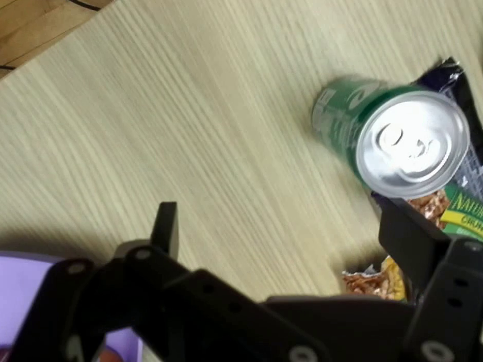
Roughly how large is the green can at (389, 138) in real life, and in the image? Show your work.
Actual size: about 9.4 cm
Edge pixels: (313, 127), (466, 151)
Size in the image = sqrt((466 - 313)^2 + (151 - 127)^2) = 155 px
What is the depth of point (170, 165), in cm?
29.9
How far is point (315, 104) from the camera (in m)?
0.271
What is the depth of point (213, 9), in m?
0.265
